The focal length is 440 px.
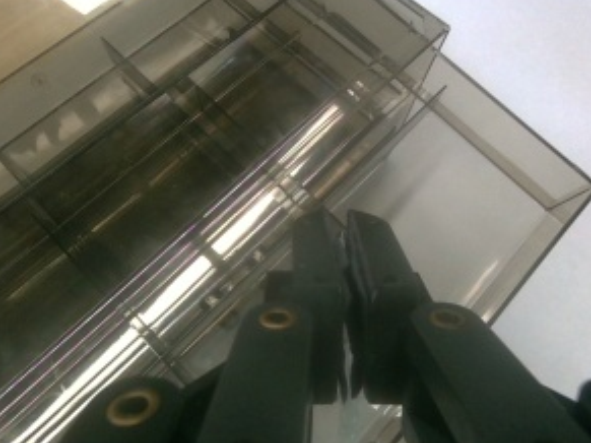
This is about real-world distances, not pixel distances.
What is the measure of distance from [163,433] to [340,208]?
202 millimetres

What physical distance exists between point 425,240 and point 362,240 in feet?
0.524

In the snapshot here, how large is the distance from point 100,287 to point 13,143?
0.273 ft

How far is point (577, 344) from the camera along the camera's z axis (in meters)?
0.228

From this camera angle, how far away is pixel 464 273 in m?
0.238

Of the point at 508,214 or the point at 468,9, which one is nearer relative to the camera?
the point at 508,214

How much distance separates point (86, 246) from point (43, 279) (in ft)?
0.084

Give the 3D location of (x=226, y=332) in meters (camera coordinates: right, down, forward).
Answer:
(-0.035, 0.056, 0.221)

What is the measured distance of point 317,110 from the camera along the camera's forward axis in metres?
0.148

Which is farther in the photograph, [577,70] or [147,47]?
[577,70]

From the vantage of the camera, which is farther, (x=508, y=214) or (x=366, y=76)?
(x=508, y=214)

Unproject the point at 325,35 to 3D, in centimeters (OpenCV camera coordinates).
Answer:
(1.5, -8.8, 20.9)

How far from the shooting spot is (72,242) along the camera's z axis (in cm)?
22.8

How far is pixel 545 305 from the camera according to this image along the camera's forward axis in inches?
9.22

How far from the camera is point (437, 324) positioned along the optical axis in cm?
7.0

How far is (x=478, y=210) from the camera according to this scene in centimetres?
25.1

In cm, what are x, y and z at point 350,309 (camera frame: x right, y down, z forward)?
(1.1, 1.7, 8.7)

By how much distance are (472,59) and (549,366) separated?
0.190 m

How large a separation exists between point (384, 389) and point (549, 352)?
0.189m

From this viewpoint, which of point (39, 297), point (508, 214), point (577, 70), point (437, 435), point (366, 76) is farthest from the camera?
point (577, 70)

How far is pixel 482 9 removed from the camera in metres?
0.300

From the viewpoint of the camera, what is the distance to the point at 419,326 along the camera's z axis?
70mm

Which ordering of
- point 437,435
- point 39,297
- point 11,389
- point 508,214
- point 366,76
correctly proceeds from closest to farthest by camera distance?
point 437,435
point 11,389
point 366,76
point 39,297
point 508,214
